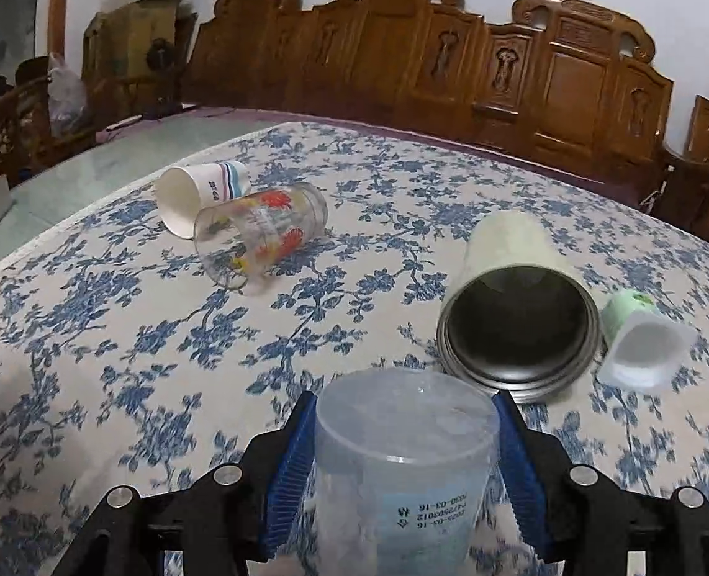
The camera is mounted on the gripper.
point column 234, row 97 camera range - 157.4cm
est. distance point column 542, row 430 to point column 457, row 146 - 111.3cm
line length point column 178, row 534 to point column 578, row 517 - 8.6cm
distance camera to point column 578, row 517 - 5.9cm
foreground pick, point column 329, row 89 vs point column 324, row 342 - Point column 324, row 342
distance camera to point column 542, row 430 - 19.1cm
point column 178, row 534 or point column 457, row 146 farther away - Point column 457, row 146
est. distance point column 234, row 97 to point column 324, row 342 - 171.2cm
